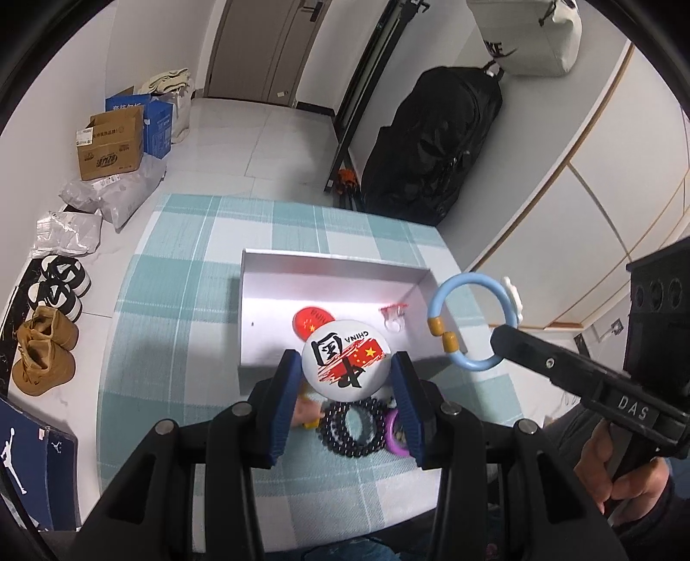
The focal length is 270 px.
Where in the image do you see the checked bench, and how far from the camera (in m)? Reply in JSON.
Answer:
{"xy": [173, 345], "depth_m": 0.185}

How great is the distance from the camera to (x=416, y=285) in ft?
0.904

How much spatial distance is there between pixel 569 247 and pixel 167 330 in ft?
2.724

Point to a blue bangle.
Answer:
[470,322]

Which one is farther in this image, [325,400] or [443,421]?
[325,400]

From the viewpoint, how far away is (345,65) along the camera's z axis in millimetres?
1641

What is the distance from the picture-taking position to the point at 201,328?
205 mm

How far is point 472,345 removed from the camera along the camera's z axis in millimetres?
302

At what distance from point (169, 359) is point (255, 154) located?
4.443ft

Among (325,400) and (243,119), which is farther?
(243,119)

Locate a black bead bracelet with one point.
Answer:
(355, 427)

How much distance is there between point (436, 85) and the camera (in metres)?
0.408

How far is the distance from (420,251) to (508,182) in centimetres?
26.5

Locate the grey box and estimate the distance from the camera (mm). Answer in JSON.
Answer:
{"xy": [268, 276], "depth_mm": 223}

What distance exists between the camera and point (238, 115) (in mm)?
1513

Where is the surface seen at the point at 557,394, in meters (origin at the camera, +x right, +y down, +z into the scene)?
(1.074, 0.506, 0.944)

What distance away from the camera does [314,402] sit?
186 millimetres

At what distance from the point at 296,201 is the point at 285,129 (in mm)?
895

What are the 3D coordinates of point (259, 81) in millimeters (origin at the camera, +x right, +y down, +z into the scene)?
(-731, -1831, 1661)

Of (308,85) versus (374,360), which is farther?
(308,85)

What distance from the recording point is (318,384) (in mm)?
114

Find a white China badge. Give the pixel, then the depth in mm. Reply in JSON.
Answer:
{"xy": [344, 366], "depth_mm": 118}
